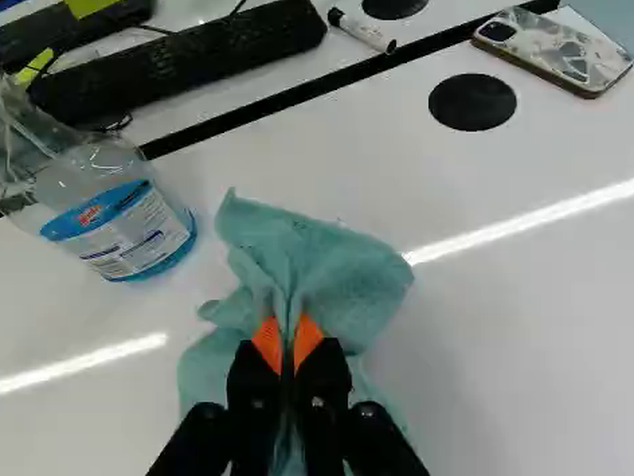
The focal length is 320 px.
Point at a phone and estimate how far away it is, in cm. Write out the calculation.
Location: (560, 50)
Opposite edges: (494, 17), (621, 79)
Size in the image = sqrt((621 - 494)**2 + (79 - 17)**2) = 141 px
True size ~ 16.1 cm
Depth = focal length * true size / size in the image = 320 * 16.1 / 141 = 36.5 cm
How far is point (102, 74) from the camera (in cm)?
45.8
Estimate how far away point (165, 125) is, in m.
0.435
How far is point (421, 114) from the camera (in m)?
0.368
